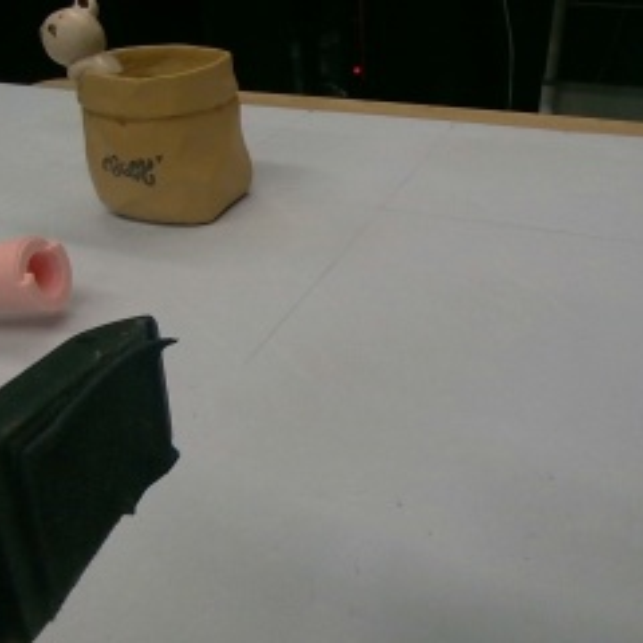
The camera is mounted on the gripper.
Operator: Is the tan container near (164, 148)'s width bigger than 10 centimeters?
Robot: no
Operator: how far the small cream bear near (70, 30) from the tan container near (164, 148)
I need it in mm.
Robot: 64 millimeters
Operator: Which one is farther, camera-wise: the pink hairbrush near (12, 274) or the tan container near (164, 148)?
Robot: the tan container
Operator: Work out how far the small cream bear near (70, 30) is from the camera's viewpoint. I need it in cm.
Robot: 26.5 centimeters
